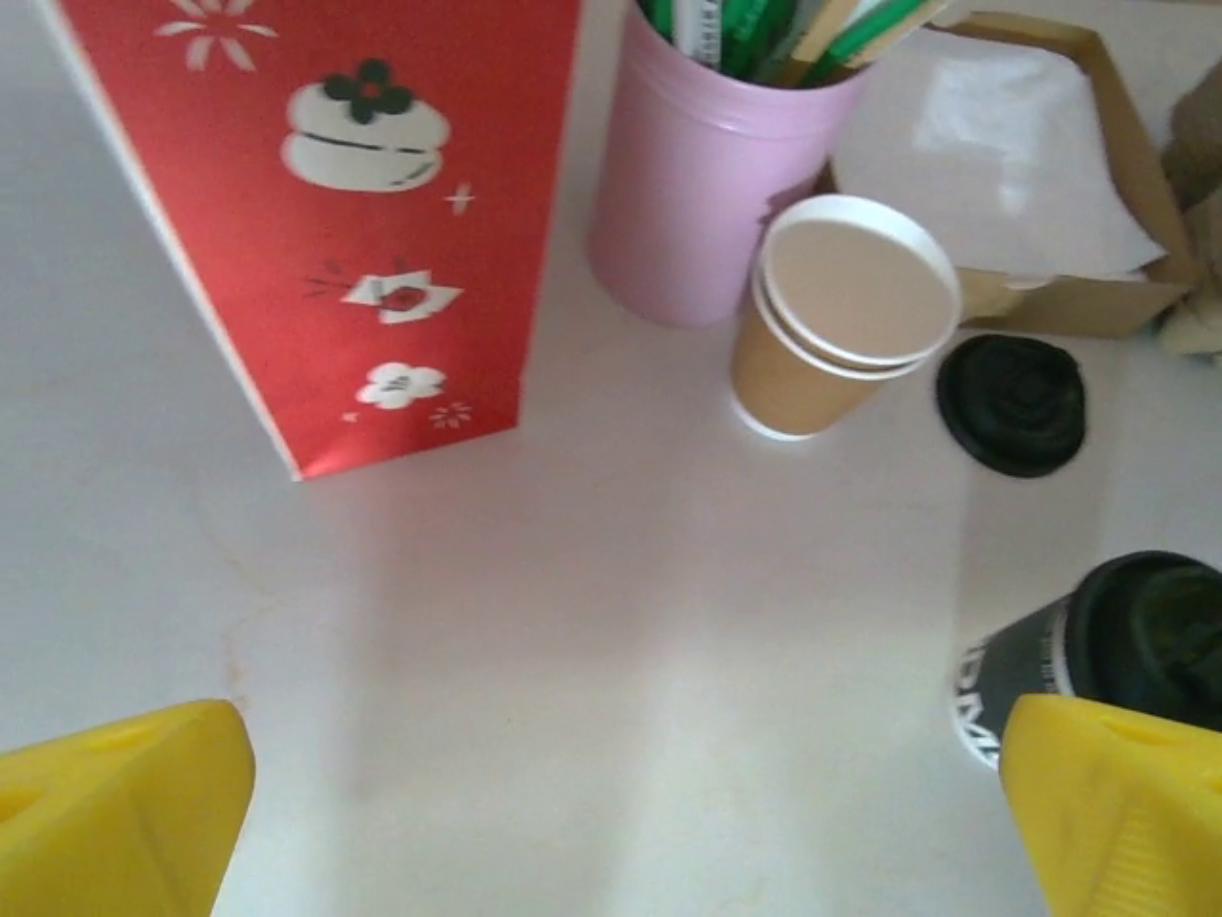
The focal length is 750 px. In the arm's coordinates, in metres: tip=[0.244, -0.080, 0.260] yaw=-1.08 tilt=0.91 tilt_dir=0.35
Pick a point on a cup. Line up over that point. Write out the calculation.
Cup: pixel (711, 153)
Where the gripper would land: (522, 795)
Gap right in the picture ≈ 0.060 m
Gap up in the picture ≈ 0.241 m
Picture right, in the arm's axes = (cos(yaw), sin(yaw)) = (cos(-1.08), sin(-1.08)) = (0.471, -0.882)
Picture up, in the arm's axes = (-sin(yaw), cos(yaw)) = (0.882, 0.471)
Move = gap right × picture right + gap up × picture up = 0.060 × (0.471, -0.882) + 0.241 × (0.882, 0.471) = (0.241, 0.061) m
Target = tip + move = (0.244, -0.080) + (0.241, 0.061) = (0.485, -0.019) m
Length of the move = √(0.241² + 0.061²) = 0.249 m
Lined up before the move (within 0.02 m)? 0.249 ≥ 0.02, so no
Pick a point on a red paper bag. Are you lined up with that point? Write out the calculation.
Red paper bag: pixel (340, 163)
Where the gripper would land: (522, 795)
Gap right in the picture ≈ -0.065 m
Gap up in the picture ≈ 0.144 m
Picture right, in the arm's axes = (cos(yaw), sin(yaw)) = (cos(-1.08), sin(-1.08)) = (0.471, -0.882)
Picture up, in the arm's axes = (-sin(yaw), cos(yaw)) = (0.882, 0.471)
Move = gap right × picture right + gap up × picture up = -0.065 × (0.471, -0.882) + 0.144 × (0.882, 0.471) = (0.096, 0.125) m
Target = tip + move = (0.244, -0.080) + (0.096, 0.125) = (0.340, 0.045) m
Length of the move = √(0.096² + 0.125²) = 0.158 m
Lined up (within 0.02 m)? 0.158 ≥ 0.02, so no
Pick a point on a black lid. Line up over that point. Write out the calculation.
Black lid: pixel (1012, 392)
Where the gripper would land: (522, 795)
Gap right in the picture ≈ 0.257 m
Gap up in the picture ≈ 0.201 m
Picture right, in the arm's axes = (cos(yaw), sin(yaw)) = (cos(-1.08), sin(-1.08)) = (0.471, -0.882)
Picture up, in the arm's axes = (-sin(yaw), cos(yaw)) = (0.882, 0.471)
Move = gap right × picture right + gap up × picture up = 0.257 × (0.471, -0.882) + 0.201 × (0.882, 0.471) = (0.298, -0.132) m
Target = tip + move = (0.244, -0.080) + (0.298, -0.132) = (0.542, -0.212) m
Length of the move = √(0.298² + (-0.132)²) = 0.326 m
Lined up before the move (within 0.02 m)? 0.326 ≥ 0.02, so no
